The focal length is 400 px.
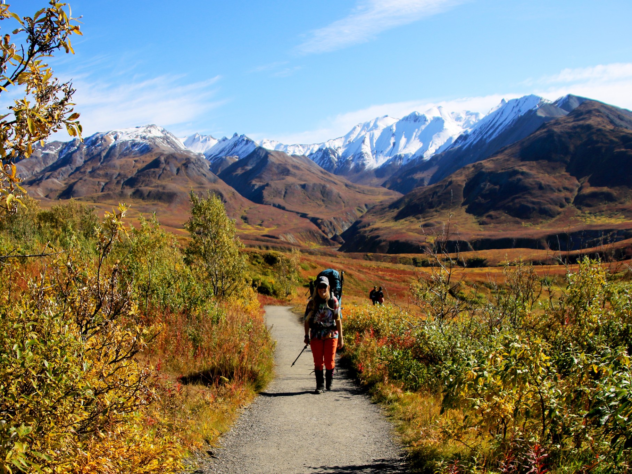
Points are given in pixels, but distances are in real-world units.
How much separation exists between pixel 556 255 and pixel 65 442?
11.2 metres

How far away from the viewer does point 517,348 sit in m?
3.94

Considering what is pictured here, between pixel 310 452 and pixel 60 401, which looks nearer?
pixel 60 401

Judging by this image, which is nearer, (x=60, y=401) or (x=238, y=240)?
(x=60, y=401)

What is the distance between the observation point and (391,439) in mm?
5670

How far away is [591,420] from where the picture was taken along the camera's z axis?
156 inches

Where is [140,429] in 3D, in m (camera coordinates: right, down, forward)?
(-1.74, 1.90, 3.88)

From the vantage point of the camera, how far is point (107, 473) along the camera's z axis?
3.33 metres

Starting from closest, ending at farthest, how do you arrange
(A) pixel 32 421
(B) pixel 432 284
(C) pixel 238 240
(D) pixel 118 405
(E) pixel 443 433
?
(A) pixel 32 421 < (D) pixel 118 405 < (E) pixel 443 433 < (B) pixel 432 284 < (C) pixel 238 240

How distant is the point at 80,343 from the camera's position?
3.23m

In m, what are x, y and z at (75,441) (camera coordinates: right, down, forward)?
(-1.99, 1.70, 3.24)

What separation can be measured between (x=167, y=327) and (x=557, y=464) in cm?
839

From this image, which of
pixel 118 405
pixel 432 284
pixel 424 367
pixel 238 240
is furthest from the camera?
pixel 238 240

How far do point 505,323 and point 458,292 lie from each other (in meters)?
1.14

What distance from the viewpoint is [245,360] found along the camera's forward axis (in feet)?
27.9

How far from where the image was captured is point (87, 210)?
39836 mm

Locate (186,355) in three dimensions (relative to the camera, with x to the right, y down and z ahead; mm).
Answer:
(-2880, 2639, 8776)

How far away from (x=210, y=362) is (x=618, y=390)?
23.6ft

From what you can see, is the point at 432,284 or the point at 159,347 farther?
the point at 432,284

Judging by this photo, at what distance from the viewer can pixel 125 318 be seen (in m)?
4.20

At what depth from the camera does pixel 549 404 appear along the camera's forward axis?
12.3 feet

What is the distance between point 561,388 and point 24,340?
4.85 metres

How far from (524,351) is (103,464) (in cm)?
399
